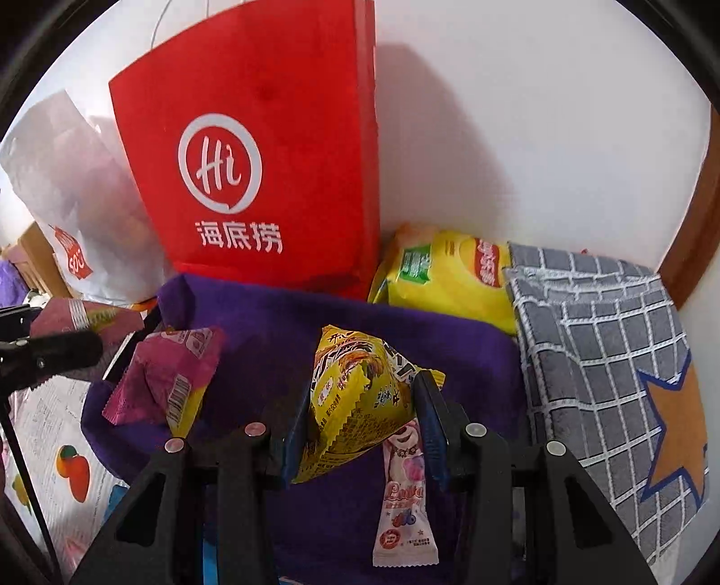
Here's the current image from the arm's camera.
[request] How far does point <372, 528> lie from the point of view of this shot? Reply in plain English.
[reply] The camera sees point <372, 528> at a depth of 0.135 meters.
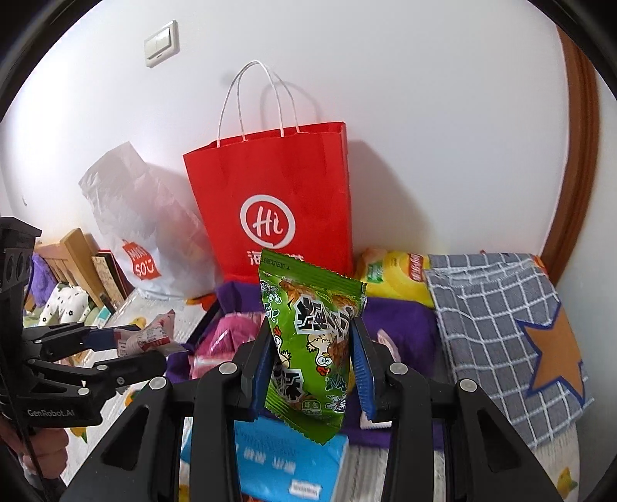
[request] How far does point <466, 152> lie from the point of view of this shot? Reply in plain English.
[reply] The camera sees point <466, 152> at a depth of 0.300 meters.
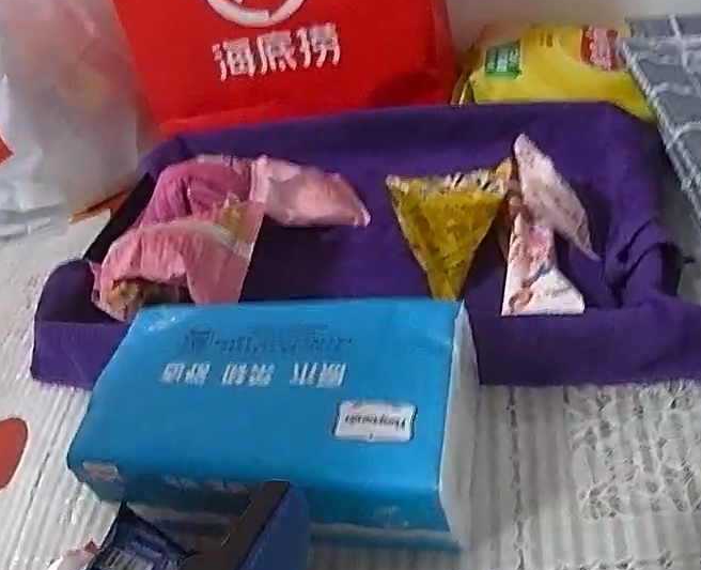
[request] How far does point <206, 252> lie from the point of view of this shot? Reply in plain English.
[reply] The camera sees point <206, 252> at a depth of 0.313 meters.
